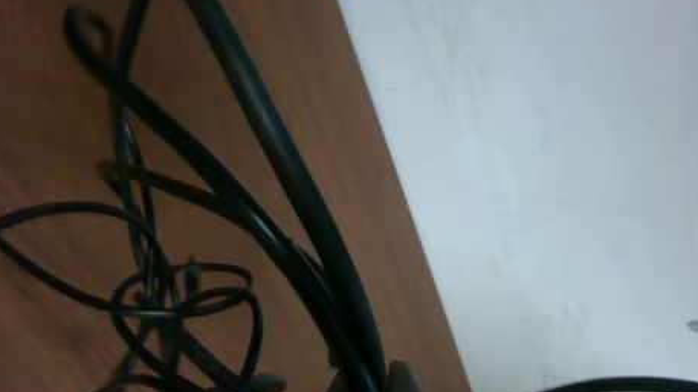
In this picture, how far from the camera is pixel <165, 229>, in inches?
15.4 inches

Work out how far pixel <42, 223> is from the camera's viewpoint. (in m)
0.324 metres

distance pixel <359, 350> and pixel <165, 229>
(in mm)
337 millimetres

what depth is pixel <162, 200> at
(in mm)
391 millimetres

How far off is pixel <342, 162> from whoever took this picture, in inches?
22.4 inches

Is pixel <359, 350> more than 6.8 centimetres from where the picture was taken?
yes

